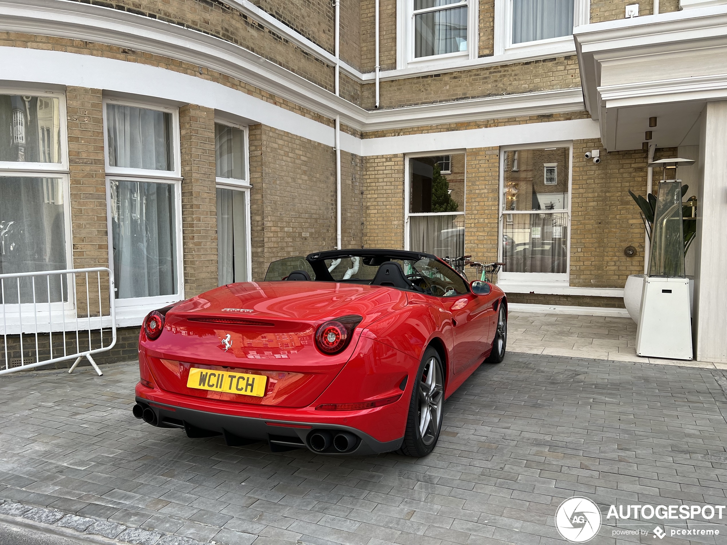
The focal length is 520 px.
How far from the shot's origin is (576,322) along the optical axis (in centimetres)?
896

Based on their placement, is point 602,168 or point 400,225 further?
point 400,225

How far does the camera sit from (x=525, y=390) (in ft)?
16.5

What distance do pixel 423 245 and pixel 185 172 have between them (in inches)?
234

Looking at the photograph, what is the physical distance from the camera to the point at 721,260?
6.04 m

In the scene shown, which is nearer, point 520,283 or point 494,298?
point 494,298

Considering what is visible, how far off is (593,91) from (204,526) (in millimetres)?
7571

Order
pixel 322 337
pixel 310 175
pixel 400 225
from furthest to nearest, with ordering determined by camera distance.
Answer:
pixel 400 225
pixel 310 175
pixel 322 337

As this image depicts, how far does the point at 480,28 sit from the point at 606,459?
9.47 meters

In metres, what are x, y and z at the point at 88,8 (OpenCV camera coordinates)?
(-3.00, -2.89, 5.68)

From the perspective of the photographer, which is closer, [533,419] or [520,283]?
[533,419]

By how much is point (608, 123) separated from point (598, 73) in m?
0.93

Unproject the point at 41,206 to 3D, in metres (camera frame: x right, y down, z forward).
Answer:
(-3.70, -0.76, 6.00)

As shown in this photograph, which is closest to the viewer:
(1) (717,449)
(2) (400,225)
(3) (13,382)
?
(1) (717,449)

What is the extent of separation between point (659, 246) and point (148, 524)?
6.27 metres

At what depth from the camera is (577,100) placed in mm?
9688

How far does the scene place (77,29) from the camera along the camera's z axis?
575 cm

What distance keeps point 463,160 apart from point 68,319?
26.2ft

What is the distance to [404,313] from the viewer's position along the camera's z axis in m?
3.25

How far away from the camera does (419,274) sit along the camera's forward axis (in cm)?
430

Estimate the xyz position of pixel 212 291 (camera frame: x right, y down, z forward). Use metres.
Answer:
(-1.11, 0.14, 3.82)

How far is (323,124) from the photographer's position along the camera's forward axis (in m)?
9.98

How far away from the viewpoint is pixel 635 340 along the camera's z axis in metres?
7.34
